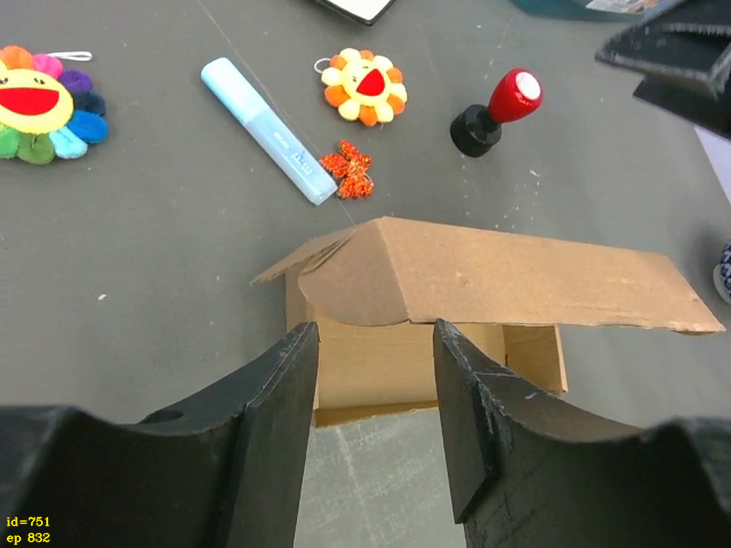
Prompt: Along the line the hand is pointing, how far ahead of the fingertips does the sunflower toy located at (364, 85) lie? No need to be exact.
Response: 0.25 meters.

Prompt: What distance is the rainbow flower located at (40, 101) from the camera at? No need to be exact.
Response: 0.24 meters.

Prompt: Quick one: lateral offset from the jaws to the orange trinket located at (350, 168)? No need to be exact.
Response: Left 0.02 meters.

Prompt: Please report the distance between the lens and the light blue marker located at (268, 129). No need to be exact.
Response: 0.30 meters.

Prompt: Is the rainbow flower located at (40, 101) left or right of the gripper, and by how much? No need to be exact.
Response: Left 0.19 meters.

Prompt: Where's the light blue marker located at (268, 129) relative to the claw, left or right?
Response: Left.

